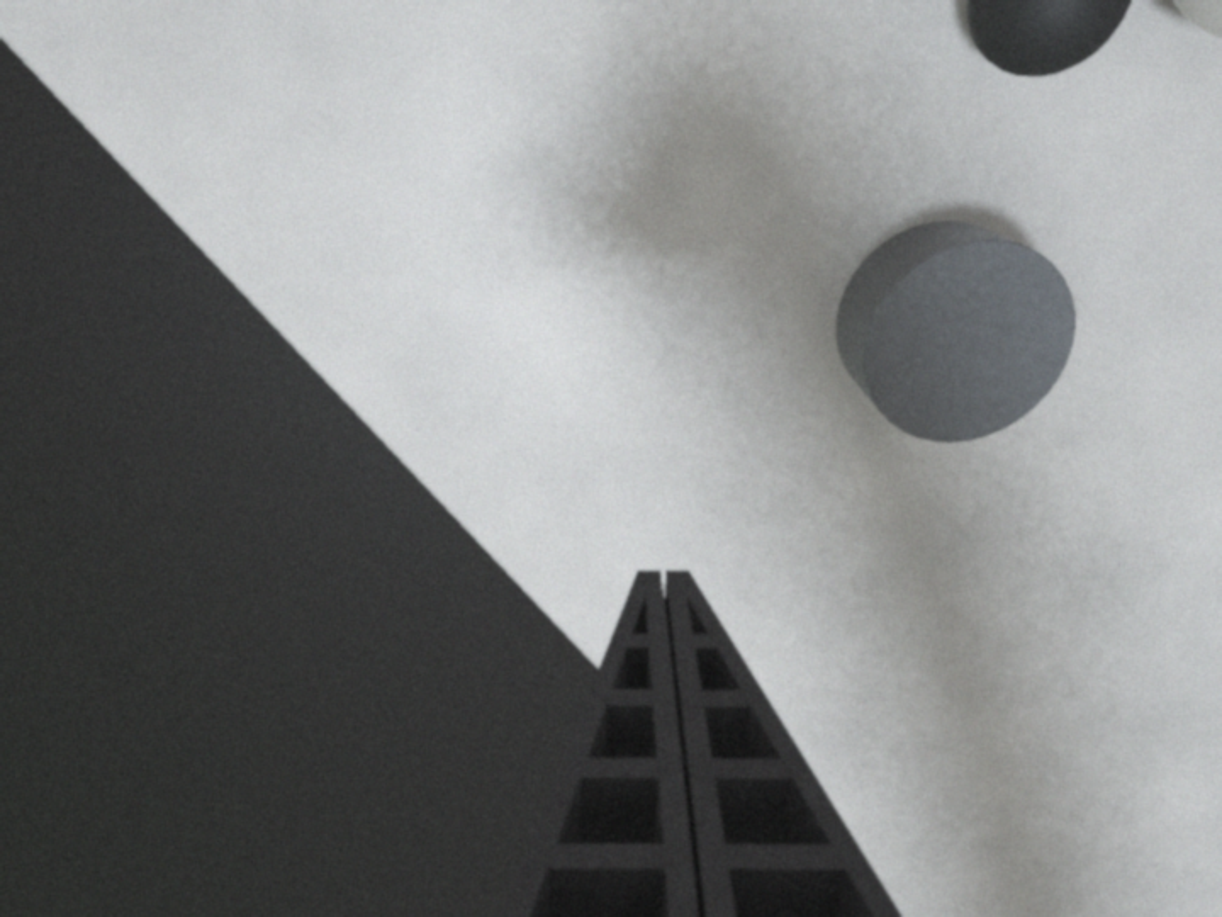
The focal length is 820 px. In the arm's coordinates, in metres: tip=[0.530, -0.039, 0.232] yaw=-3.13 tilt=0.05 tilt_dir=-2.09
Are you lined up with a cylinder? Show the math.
Cylinder: pixel (954, 330)
Where the gripper would land: (625, 339)
Offset right in the image ≈ 0.097 m
Offset up in the image ≈ 0.013 m
Image right, in the arm's axes = (cos(yaw), sin(yaw)) = (cos(-3.13), sin(-3.13)) = (-1.000, -0.012)
Image up, in the arm's axes = (-sin(yaw), cos(yaw)) = (0.012, -1.000)
Move = offset right · image right + offset up · image up = 0.097 · (-1.000, -0.012) + 0.013 · (0.012, -1.000) = (-0.097, -0.014) m
Target = tip + move = (0.530, -0.039) + (-0.097, -0.014) = (0.433, -0.053) m
Length of the move = √((-0.097)² + (-0.014)²) = 0.098 m
Lined up (within 0.02 m)? 0.098 ≥ 0.02, so no
